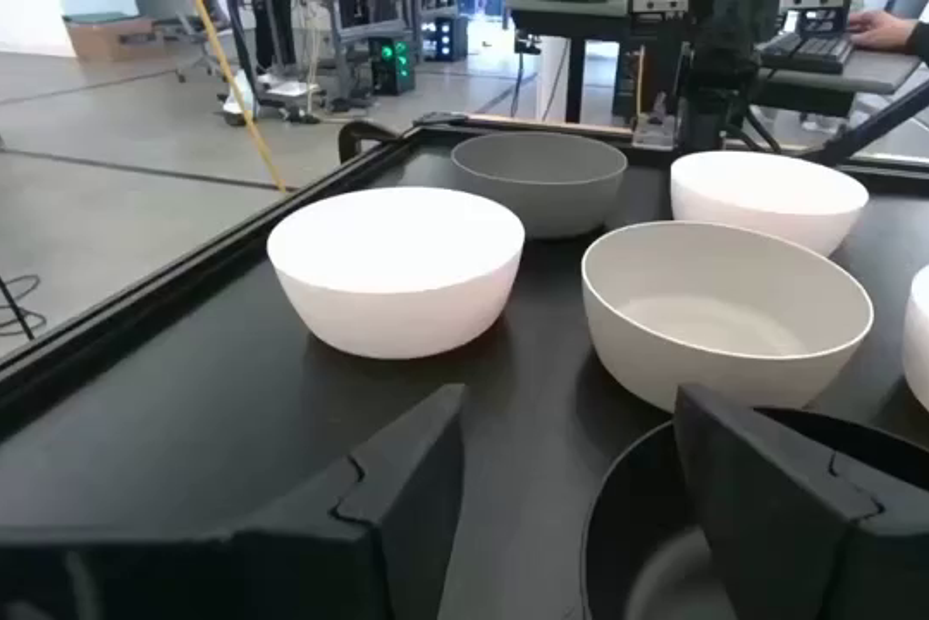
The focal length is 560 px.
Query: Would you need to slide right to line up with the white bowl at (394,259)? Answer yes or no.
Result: no
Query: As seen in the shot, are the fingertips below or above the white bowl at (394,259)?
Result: below
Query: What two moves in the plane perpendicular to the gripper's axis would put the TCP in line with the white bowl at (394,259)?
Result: left: 10.9 cm, down: 4.8 cm
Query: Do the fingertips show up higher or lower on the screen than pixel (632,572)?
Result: higher
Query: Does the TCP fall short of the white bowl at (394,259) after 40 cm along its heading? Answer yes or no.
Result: no
